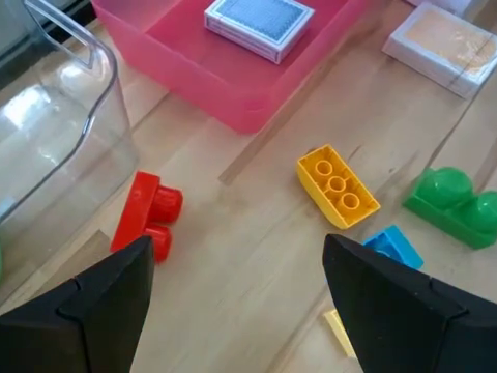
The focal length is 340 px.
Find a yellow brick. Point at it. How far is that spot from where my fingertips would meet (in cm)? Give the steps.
Where the fingertips would meet: at (242, 248), depth ≈ 11.0 cm
Yellow brick: at (338, 187), depth ≈ 26.2 cm
Forward = object depth - fingertip depth = 26.2 - 11.0 = 15.2 cm
Right of the fingertips ≈ 8.9 cm
Down from the fingertips ≈ -2.1 cm
Distance = √(forward² + right² + down²) = √(15.2² + 8.9² + (-2.1)²) = 17.7 cm
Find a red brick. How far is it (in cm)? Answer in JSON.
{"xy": [148, 210], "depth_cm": 24.4}
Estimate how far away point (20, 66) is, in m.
0.33
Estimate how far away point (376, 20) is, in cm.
35.2
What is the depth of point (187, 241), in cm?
26.4
